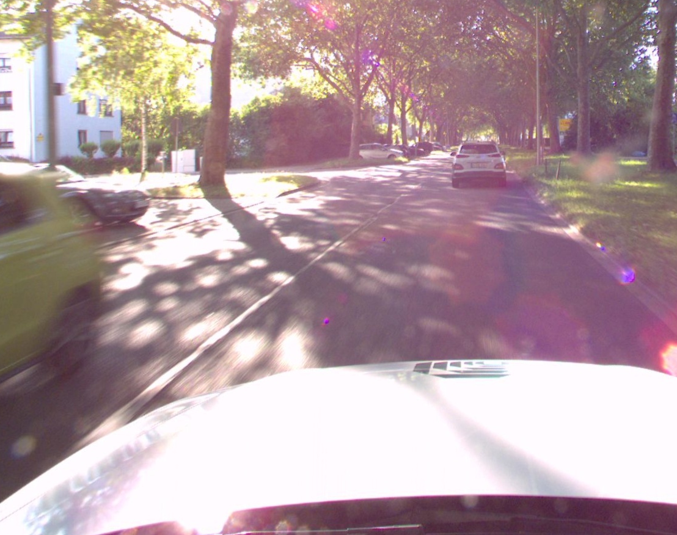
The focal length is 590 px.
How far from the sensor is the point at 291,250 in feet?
29.3

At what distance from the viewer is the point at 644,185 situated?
13.9 metres

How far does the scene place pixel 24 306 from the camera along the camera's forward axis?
4.06m

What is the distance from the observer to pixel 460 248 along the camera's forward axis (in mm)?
8223

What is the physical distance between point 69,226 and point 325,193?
14476mm

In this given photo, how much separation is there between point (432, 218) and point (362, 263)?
4.34 meters

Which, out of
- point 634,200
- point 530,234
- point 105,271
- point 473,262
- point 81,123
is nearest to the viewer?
point 105,271

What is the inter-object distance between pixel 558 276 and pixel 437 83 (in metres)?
70.9

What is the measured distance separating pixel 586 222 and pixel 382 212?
4.98m

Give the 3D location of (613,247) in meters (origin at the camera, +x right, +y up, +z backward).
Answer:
(3.57, 0.19, -7.30)

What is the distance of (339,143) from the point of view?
59191 millimetres

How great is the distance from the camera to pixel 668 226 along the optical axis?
26.6 feet

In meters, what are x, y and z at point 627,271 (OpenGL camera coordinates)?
(3.27, -0.10, -6.39)

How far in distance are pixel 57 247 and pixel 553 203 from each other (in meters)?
10.3

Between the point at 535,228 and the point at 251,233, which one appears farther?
the point at 251,233

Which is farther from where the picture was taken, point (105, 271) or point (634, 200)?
point (634, 200)

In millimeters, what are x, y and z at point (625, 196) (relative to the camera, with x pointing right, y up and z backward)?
(5983, 1333, -11514)

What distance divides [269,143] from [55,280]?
40272mm

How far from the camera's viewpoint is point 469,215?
460 inches

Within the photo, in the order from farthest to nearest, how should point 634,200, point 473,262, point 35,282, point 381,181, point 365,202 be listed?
1. point 381,181
2. point 365,202
3. point 634,200
4. point 473,262
5. point 35,282

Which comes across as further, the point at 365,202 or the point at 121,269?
the point at 365,202

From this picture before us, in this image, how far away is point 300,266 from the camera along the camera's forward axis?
7678 millimetres

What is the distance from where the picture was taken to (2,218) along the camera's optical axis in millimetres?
4095
